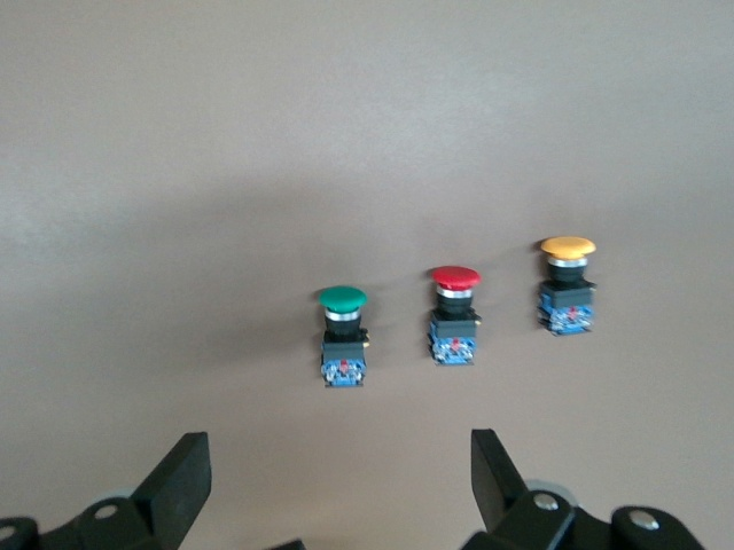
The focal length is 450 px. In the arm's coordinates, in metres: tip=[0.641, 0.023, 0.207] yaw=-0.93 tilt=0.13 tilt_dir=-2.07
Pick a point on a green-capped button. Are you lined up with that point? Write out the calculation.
Green-capped button: at (337, 298)
Where the gripper would land: (340, 299)
Gap right in the image: about -0.002 m
Gap up in the image: about -0.001 m
Image right, in the arm's axes = (cos(yaw), sin(yaw)) = (cos(-0.93), sin(-0.93)) = (0.598, -0.802)
Image up, in the arm's axes = (-sin(yaw), cos(yaw)) = (0.802, 0.598)
Move = gap right * image right + gap up * image up = -0.002 * (0.598, -0.802) + (-0.001) * (0.802, 0.598) = (-0.002, 0.001) m
Target = tip + move = (0.641, 0.023) + (-0.002, 0.001) = (0.639, 0.024) m
Distance to move = sqrt((-0.002)^2 + 0.001^2) = 0.002 m
Lined up (within 0.02 m)? 0.002 < 0.02, so yes
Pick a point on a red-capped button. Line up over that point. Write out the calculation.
Red-capped button: at (454, 277)
Where the gripper would land: (340, 299)
Gap right in the image: about 0.091 m
Gap up in the image: about 0.013 m
Image right, in the arm's axes = (cos(yaw), sin(yaw)) = (cos(-0.93), sin(-0.93)) = (0.598, -0.802)
Image up, in the arm's axes = (-sin(yaw), cos(yaw)) = (0.802, 0.598)
Move = gap right * image right + gap up * image up = 0.091 * (0.598, -0.802) + 0.013 * (0.802, 0.598) = (0.065, -0.065) m
Target = tip + move = (0.641, 0.023) + (0.065, -0.065) = (0.706, -0.042) m
Distance to move = sqrt(0.065^2 + (-0.065)^2) = 0.092 m
Lined up already (within 0.02 m)? 0.092 >= 0.02, so no
